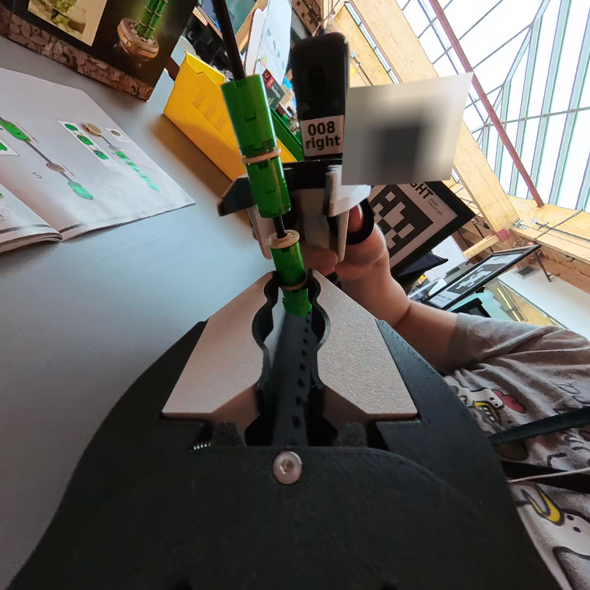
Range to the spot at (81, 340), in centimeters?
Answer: 15.1 centimeters
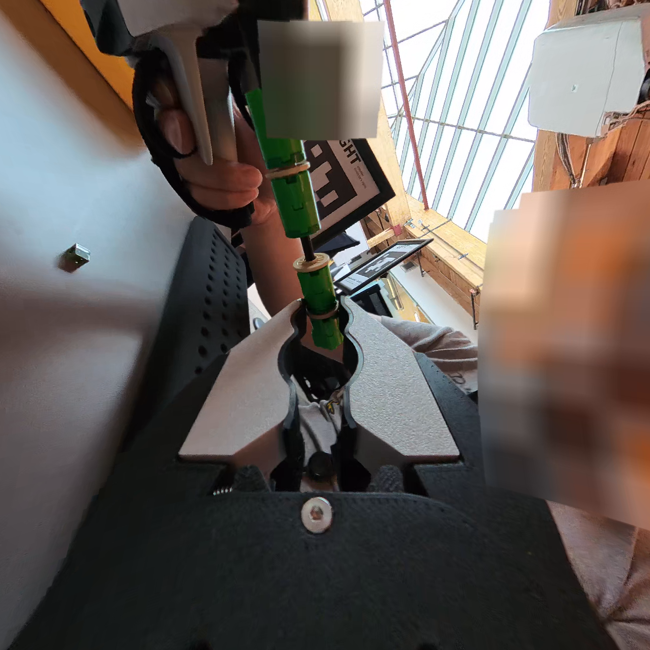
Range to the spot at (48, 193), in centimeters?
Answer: 17.7 centimeters
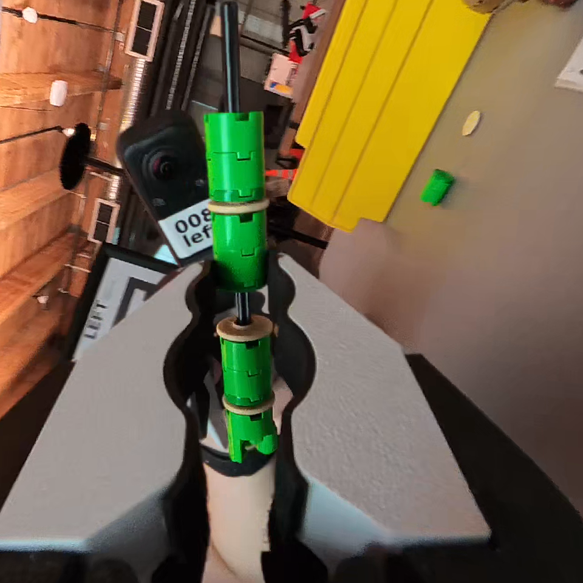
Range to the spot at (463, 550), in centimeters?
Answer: 6.4 centimeters
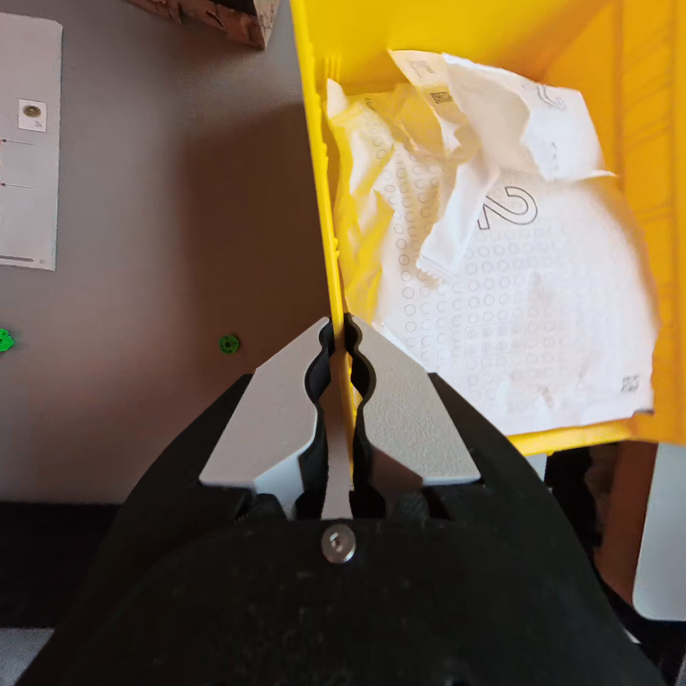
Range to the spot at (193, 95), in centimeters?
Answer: 21.7 centimeters
